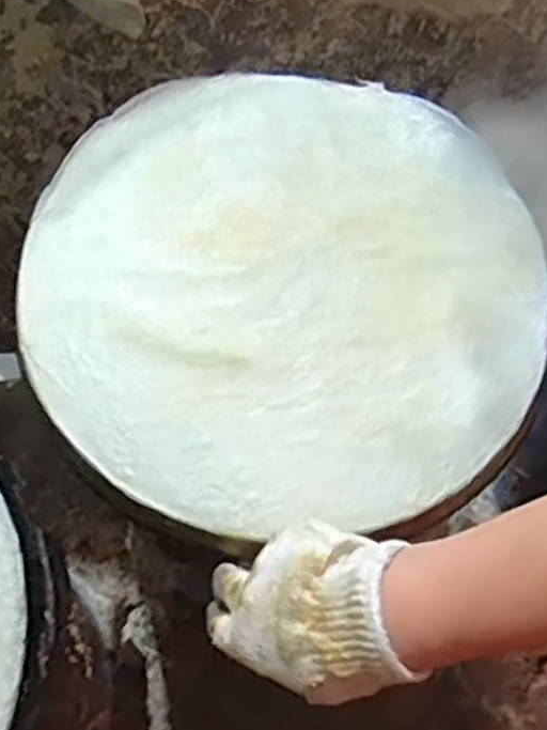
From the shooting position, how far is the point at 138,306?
1.940 ft

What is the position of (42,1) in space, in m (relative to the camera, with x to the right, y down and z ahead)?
(-0.225, -0.353, 0.772)

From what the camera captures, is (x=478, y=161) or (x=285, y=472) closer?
(x=285, y=472)

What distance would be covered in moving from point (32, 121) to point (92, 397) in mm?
497

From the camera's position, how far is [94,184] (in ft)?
2.03

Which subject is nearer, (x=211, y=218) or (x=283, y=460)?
(x=283, y=460)

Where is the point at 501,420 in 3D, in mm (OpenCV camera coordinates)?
(156, 37, 565)

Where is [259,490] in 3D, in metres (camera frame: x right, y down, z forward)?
(-0.009, 0.080, 0.541)

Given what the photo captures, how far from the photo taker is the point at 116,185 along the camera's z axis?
62.1 cm

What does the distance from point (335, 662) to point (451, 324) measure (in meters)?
0.26

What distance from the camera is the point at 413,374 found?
0.57 meters

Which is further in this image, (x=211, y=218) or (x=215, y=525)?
(x=211, y=218)

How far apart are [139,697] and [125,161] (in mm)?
953

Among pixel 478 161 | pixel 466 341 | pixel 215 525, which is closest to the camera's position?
pixel 215 525

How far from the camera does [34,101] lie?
35.64 inches

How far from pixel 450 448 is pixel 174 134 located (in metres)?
0.33

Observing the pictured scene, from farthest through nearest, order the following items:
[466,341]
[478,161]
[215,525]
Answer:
[478,161] > [466,341] > [215,525]

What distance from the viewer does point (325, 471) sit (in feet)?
1.79

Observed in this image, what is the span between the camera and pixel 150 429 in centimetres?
55.6

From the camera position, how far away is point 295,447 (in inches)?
21.64

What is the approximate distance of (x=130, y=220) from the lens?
61.3 centimetres

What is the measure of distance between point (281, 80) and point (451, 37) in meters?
0.28

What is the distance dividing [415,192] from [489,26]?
337 millimetres
